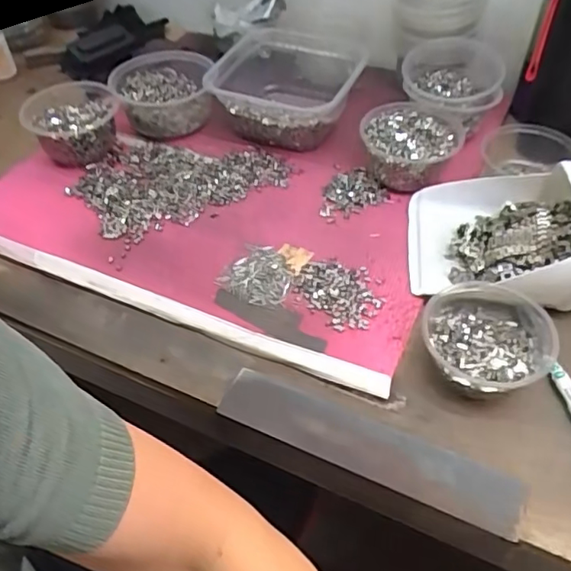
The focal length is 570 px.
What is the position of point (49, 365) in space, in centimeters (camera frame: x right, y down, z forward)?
(-12.0, 4.1, 29.2)

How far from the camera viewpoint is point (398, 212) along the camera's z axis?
2.076 feet

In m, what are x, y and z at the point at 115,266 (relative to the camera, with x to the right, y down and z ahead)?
(-0.177, -0.020, 0.596)

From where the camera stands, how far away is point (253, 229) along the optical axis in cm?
62.1

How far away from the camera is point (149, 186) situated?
67.3 cm

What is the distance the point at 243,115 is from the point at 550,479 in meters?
0.52

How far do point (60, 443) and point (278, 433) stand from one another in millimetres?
225

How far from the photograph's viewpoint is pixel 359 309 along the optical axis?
54.3 centimetres

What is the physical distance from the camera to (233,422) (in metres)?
0.48

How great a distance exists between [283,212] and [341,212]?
64mm

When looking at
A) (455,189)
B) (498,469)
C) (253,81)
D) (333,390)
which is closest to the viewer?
(498,469)

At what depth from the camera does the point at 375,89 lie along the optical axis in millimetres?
734

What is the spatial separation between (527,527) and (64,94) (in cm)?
68.1

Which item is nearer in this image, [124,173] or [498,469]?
[498,469]

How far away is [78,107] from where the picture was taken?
703 millimetres

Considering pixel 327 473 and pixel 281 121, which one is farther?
pixel 281 121

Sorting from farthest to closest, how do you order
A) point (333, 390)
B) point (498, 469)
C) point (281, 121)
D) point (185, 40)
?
point (185, 40) → point (281, 121) → point (333, 390) → point (498, 469)

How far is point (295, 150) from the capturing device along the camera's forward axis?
710mm

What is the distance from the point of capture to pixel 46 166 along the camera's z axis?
700 mm

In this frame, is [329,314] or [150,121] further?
[150,121]

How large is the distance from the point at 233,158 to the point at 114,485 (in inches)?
19.48

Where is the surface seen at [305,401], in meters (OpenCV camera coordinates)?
(0.017, 0.100, 0.490)

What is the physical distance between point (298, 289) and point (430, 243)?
14.8 centimetres
